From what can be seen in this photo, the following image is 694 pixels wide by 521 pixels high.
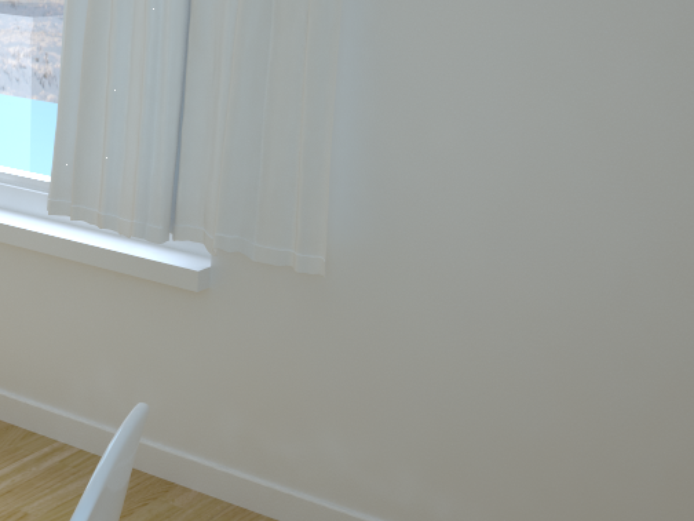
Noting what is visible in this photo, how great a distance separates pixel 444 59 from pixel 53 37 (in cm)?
111

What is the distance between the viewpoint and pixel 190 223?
8.72 ft

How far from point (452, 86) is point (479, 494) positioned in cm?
83

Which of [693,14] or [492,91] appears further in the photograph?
[492,91]

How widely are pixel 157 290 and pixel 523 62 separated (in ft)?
3.44

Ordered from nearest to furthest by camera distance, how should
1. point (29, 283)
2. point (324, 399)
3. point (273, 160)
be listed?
point (273, 160)
point (324, 399)
point (29, 283)

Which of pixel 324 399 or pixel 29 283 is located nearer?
pixel 324 399

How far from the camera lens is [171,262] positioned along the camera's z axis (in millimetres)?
2776

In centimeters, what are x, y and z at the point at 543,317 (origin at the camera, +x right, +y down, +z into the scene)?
(38, 11, 241)

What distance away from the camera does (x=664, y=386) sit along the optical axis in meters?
2.32

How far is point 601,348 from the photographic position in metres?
2.37

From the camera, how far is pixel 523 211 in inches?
93.6

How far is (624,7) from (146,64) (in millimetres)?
999

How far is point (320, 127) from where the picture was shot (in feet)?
8.09

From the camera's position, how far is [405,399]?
8.51 ft

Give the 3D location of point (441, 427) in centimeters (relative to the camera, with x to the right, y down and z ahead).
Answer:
(19, 34, 257)

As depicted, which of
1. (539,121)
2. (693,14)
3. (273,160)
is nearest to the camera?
(693,14)

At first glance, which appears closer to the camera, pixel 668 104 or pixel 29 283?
pixel 668 104

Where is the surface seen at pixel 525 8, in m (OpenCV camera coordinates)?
(0.34, -0.47, 2.29)

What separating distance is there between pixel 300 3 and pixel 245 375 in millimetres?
862

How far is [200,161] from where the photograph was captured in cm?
262

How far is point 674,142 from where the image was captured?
7.26ft

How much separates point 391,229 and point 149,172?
545 millimetres
